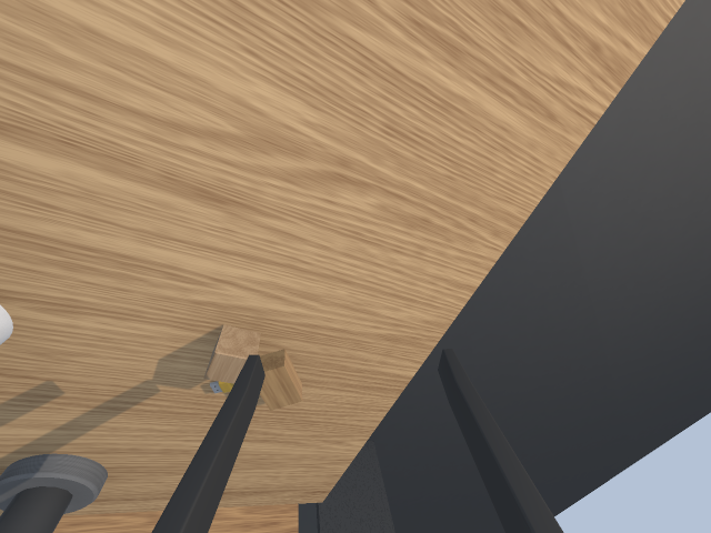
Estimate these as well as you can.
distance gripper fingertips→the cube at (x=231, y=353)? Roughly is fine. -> 128 millimetres.
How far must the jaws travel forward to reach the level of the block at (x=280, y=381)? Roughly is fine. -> 71 millimetres.
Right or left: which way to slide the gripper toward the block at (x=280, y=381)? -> Left.
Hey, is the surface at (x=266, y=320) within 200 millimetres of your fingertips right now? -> Yes.
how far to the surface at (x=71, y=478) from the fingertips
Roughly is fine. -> 364 millimetres.
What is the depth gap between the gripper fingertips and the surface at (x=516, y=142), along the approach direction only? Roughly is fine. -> 132 millimetres.
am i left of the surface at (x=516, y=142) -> Yes.
